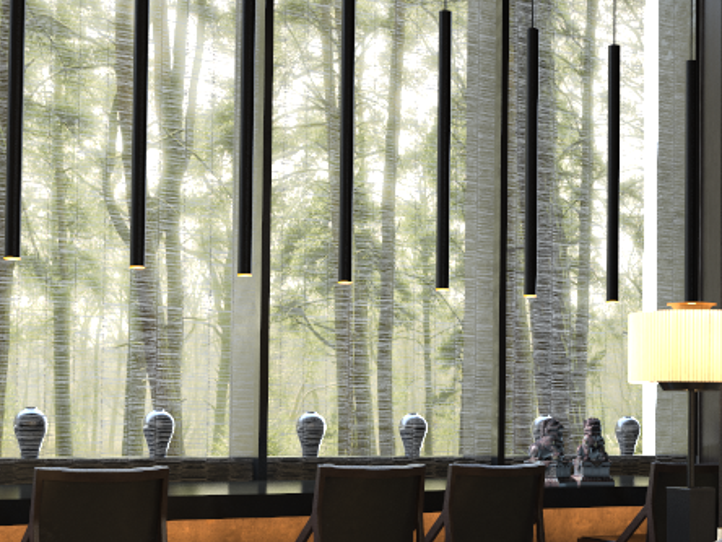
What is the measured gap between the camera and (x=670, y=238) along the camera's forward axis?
9.08 m

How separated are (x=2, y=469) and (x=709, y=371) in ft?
12.2

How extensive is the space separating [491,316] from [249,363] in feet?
5.08

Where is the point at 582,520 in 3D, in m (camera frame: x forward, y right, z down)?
(6.75, 1.06, 1.18)

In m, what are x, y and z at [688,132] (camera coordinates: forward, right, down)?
(7.34, 1.67, -0.70)

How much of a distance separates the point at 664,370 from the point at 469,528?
5.23 ft

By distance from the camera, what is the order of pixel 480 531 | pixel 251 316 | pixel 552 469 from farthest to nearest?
pixel 251 316 → pixel 552 469 → pixel 480 531

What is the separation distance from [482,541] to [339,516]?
0.67 meters

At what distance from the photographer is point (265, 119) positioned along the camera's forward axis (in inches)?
292

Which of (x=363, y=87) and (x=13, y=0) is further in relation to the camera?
(x=363, y=87)

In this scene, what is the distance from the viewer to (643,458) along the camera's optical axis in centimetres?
864

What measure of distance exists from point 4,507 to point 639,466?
466 cm

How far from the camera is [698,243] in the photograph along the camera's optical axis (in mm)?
8918

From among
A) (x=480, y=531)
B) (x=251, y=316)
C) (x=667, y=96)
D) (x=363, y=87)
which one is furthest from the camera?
(x=363, y=87)

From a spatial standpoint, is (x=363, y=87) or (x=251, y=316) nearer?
(x=251, y=316)

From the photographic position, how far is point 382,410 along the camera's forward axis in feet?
75.0

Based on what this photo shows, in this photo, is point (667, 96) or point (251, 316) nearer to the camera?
point (251, 316)

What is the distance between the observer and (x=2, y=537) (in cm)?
533

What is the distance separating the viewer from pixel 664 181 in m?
9.17

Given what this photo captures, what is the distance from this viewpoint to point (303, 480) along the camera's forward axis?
264 inches

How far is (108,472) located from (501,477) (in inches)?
63.6

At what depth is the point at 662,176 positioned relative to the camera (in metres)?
9.19

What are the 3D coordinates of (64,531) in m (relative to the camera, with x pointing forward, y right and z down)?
(4.68, -0.96, 0.85)
